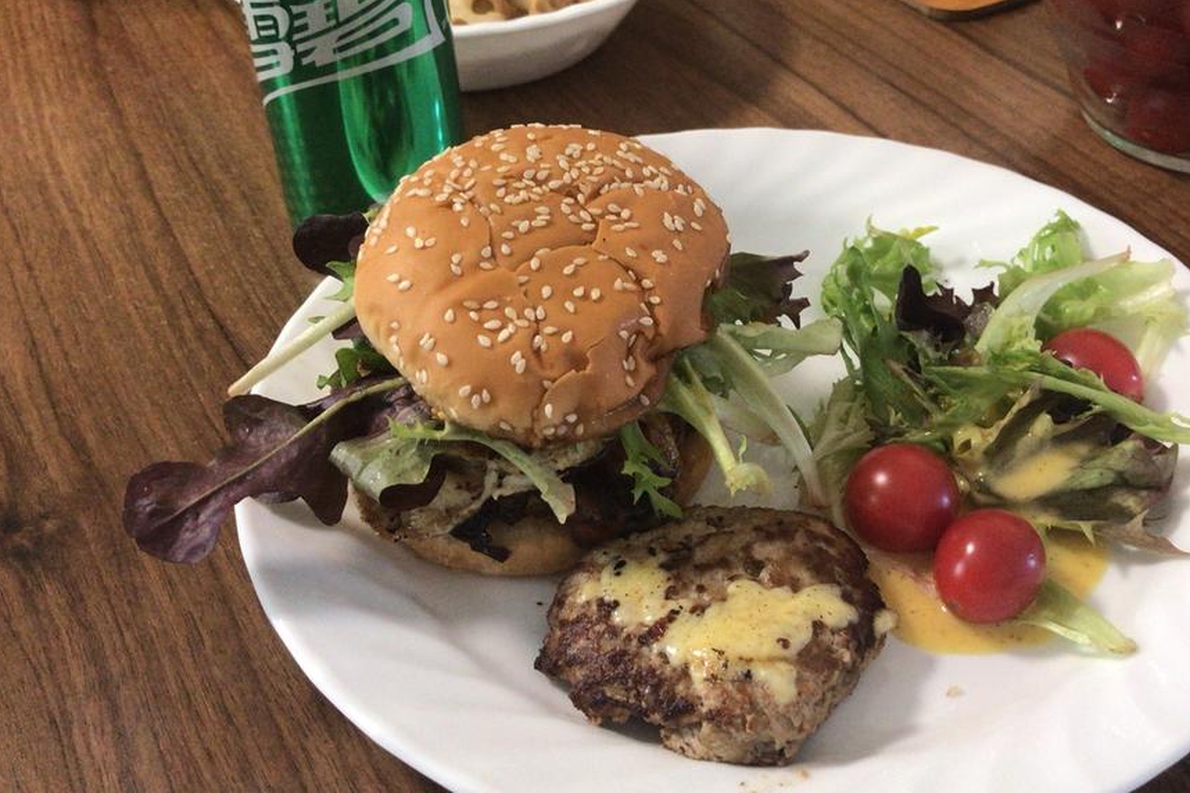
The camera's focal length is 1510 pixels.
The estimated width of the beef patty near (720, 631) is 8 cm.
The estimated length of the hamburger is 19 cm.
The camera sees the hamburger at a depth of 38 cm.
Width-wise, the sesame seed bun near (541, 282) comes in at 10 cm.
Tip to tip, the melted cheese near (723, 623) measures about 6 cm.
